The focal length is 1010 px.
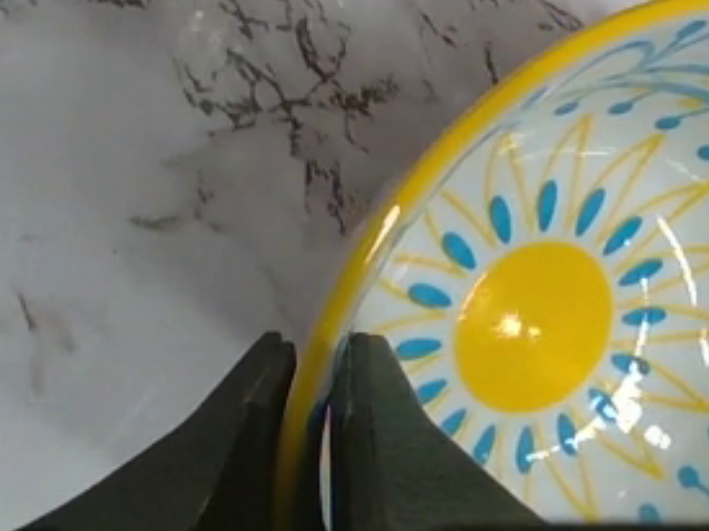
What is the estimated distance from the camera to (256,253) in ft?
0.609

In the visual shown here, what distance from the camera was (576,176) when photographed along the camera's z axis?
16.6cm

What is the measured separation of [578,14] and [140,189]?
88 millimetres

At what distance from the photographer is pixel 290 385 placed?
123 mm

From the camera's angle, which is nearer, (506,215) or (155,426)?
(506,215)

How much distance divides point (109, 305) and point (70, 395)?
0.018 metres

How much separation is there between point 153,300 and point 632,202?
8.6cm

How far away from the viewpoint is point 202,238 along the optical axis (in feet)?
0.599

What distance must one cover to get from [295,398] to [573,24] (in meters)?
0.110

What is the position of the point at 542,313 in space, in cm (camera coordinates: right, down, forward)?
(3.3, 0.8, 17.6)

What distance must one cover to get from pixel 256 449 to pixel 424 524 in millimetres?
27

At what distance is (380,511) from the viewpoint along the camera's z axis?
0.082 meters

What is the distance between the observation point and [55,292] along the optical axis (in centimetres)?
17.9

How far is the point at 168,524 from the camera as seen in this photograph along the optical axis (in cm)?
8.1

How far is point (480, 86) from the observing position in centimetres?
18.9

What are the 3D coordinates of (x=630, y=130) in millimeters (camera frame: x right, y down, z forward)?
(44, -22, 161)

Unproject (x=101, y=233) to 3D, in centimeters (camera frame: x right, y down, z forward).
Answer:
(-4.4, -0.6, 17.8)

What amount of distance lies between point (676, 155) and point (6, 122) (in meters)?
0.112

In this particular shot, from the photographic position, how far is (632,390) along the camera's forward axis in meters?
0.184
